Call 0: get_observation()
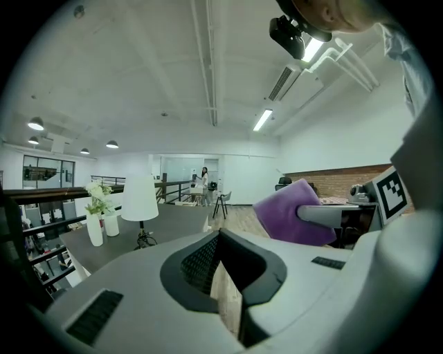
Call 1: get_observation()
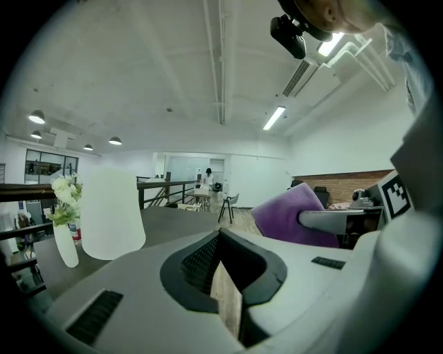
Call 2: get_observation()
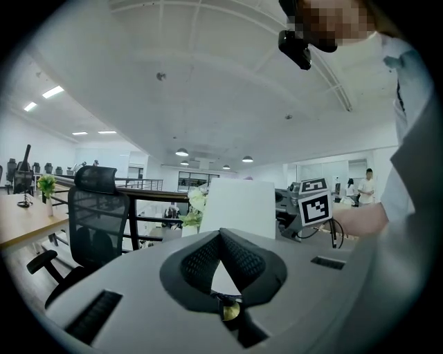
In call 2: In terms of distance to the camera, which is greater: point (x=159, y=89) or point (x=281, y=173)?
Point (x=281, y=173)

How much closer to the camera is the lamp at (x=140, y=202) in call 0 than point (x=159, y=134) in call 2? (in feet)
11.5 feet

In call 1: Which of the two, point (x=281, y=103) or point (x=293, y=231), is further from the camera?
Point (x=281, y=103)

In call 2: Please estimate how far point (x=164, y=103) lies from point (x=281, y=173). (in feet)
Approximately 17.2 feet

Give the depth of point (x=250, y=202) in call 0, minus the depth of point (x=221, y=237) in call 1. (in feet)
13.9 feet

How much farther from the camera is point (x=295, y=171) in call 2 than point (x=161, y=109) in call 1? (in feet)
4.2 feet

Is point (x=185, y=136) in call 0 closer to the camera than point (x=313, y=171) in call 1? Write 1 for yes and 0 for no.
0

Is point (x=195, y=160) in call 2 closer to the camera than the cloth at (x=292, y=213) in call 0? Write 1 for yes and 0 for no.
0

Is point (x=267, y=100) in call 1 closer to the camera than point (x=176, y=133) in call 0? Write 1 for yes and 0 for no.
1

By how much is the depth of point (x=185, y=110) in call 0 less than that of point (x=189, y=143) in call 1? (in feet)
2.2 feet

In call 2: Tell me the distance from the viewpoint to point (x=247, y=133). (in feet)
Approximately 13.4 feet

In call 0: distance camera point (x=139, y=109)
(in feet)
Approximately 8.8 feet

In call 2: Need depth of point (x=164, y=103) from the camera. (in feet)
Approximately 7.9 feet

